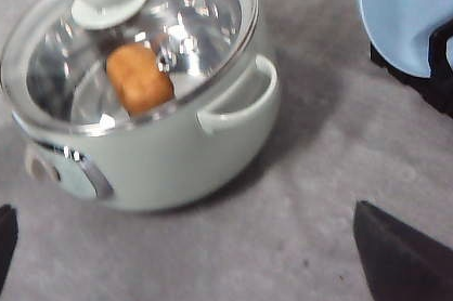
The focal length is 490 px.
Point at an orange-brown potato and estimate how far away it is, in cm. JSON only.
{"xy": [144, 87], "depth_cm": 44.4}
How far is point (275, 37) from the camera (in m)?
0.573
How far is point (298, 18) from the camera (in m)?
0.584
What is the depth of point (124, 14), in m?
0.402
